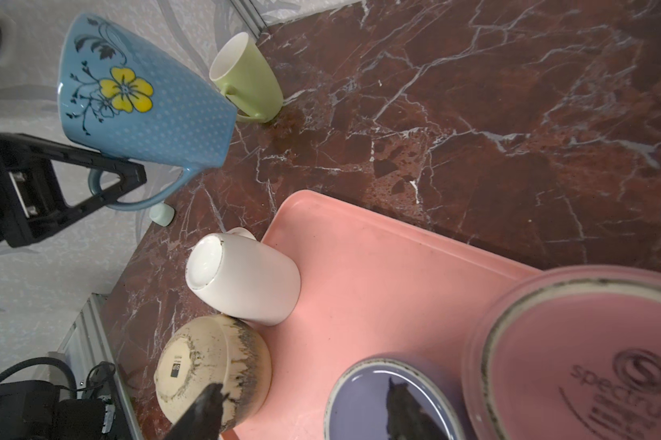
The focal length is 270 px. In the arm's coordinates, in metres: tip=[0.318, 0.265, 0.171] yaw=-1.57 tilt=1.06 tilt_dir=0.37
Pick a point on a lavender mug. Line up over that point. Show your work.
Lavender mug: at (359, 411)
Where the gripper would land: (375, 396)
Error right in the image ≈ -0.011 m
Error up in the image ≈ -0.007 m
Image right, in the arm's axes = (cos(yaw), sin(yaw)) = (cos(-1.57), sin(-1.57)) = (0.001, -1.000)
Image up, in the arm's axes = (-sin(yaw), cos(yaw)) = (1.000, 0.001)
Move = error right * image right + error up * image up = -0.011 * (0.001, -1.000) + (-0.007) * (1.000, 0.001) = (-0.007, 0.011) m
Goal = tip + move = (0.318, 0.265) + (-0.007, 0.011) = (0.311, 0.276) m
Length of the move = sqrt((-0.007)^2 + 0.011^2) = 0.013 m
Already lined up (within 0.02 m)? 0.013 < 0.02, so yes
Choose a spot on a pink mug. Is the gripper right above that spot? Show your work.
Pink mug: at (592, 373)
Where the gripper would land: (375, 396)
Error right in the image ≈ 0.085 m
Error up in the image ≈ 0.006 m
Image right, in the arm's axes = (cos(yaw), sin(yaw)) = (cos(-1.57), sin(-1.57)) = (0.001, -1.000)
Image up, in the arm's axes = (-sin(yaw), cos(yaw)) = (1.000, 0.001)
Move = error right * image right + error up * image up = 0.085 * (0.001, -1.000) + 0.006 * (1.000, 0.001) = (0.006, -0.085) m
Goal = tip + move = (0.318, 0.265) + (0.006, -0.085) = (0.324, 0.180) m
Length of the move = sqrt(0.006^2 + (-0.085)^2) = 0.085 m
Lined up (within 0.02 m)? 0.085 >= 0.02, so no
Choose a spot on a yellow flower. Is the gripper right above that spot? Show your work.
Yellow flower: at (126, 89)
Where the gripper would land: (375, 396)
Error right in the image ≈ -0.096 m
Error up in the image ≈ 0.159 m
Image right, in the arm's axes = (cos(yaw), sin(yaw)) = (cos(-1.57), sin(-1.57)) = (0.001, -1.000)
Image up, in the arm's axes = (-sin(yaw), cos(yaw)) = (1.000, 0.001)
Move = error right * image right + error up * image up = -0.096 * (0.001, -1.000) + 0.159 * (1.000, 0.001) = (0.159, 0.096) m
Goal = tip + move = (0.318, 0.265) + (0.159, 0.096) = (0.477, 0.361) m
Length of the move = sqrt(0.159^2 + 0.096^2) = 0.186 m
Lined up (within 0.02 m)? 0.186 >= 0.02, so no
